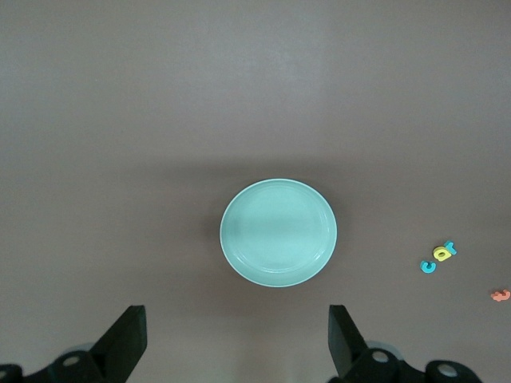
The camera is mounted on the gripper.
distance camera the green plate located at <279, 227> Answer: 54.3 cm
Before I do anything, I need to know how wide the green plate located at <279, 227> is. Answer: 19.6 cm
